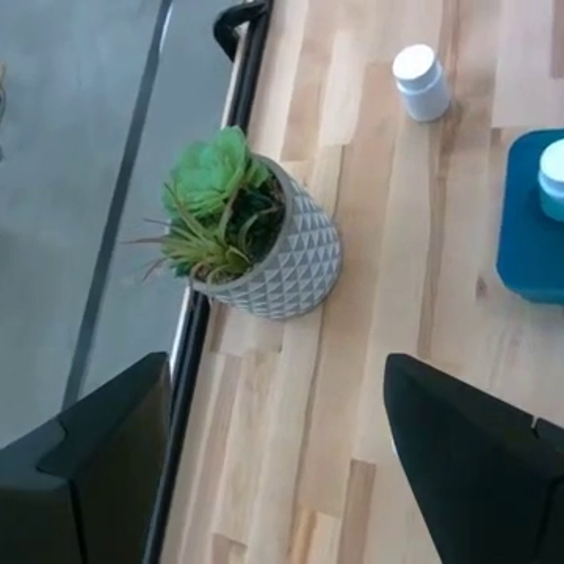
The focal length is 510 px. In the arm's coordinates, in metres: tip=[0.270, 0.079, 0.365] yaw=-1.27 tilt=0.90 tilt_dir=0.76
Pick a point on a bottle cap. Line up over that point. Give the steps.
Bottle cap: at (414, 65)
Spot straight below the gripper: (476, 478)
Offset right in the image ≈ 0.024 m (as if seen from straight overhead; perspective puts the point's pixel left of the landing spot)
Offset up in the image ≈ 0.342 m
Image right, in the arm's axes = (cos(yaw), sin(yaw)) = (cos(-1.27), sin(-1.27)) = (0.296, -0.955)
Image up, in the arm's axes = (-sin(yaw), cos(yaw)) = (0.955, 0.296)
Move = offset right × image right + offset up × image up = 0.024 × (0.296, -0.955) + 0.342 × (0.955, 0.296) = (0.334, 0.078) m
Goal = tip + move = (0.270, 0.079) + (0.334, 0.078) = (0.604, 0.157) m
Length of the move = √(0.334² + 0.078²) = 0.343 m
Already lined up (within 0.02 m)? 0.343 ≥ 0.02, so no
